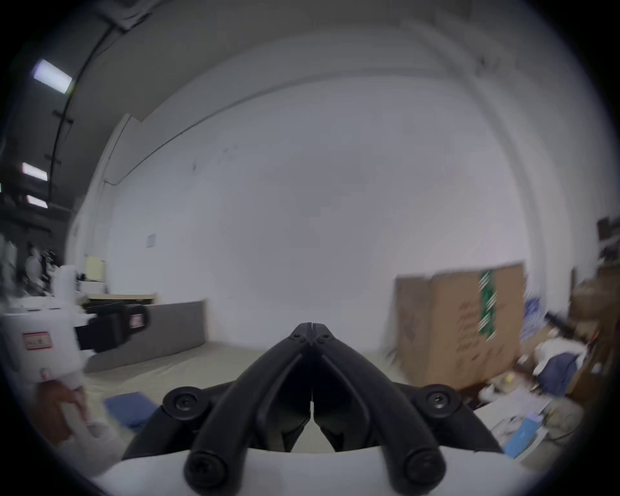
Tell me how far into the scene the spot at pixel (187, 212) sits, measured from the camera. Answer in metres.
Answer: 1.70 m
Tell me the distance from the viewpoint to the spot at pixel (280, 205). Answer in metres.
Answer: 1.45 m
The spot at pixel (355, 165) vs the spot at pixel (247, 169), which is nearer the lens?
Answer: the spot at pixel (355, 165)
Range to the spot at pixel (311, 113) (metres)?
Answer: 1.56 m
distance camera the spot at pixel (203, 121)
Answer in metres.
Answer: 2.05 m
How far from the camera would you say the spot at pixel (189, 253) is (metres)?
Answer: 1.59 m
